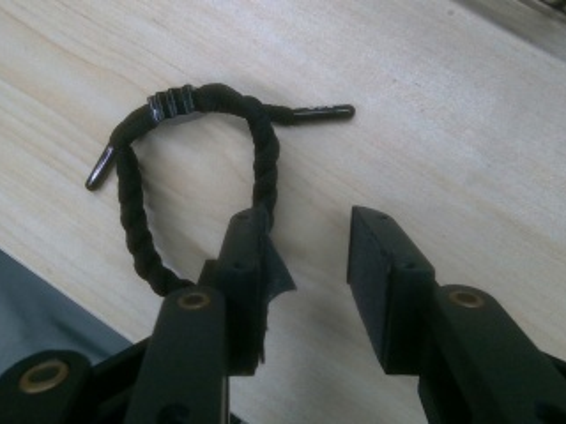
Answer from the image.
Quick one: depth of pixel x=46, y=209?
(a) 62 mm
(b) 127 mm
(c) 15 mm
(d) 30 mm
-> (b)
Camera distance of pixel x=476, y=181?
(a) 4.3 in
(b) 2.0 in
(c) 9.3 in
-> (a)
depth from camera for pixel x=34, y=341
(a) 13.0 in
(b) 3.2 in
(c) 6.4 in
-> (c)
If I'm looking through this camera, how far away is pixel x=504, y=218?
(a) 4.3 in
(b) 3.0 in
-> (a)
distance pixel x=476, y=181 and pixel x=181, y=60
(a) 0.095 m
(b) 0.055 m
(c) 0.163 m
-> (a)
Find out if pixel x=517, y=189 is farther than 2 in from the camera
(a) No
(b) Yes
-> (b)
